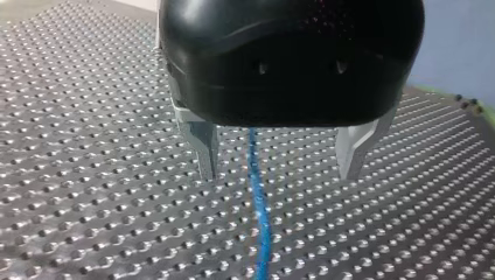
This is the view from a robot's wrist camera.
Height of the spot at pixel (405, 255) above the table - 0.0 cm
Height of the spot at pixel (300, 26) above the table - 21.6 cm
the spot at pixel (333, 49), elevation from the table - 21.2 cm
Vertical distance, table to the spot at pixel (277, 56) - 20.8 cm
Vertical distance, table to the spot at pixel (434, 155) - 0.0 cm
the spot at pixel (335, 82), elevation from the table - 20.5 cm
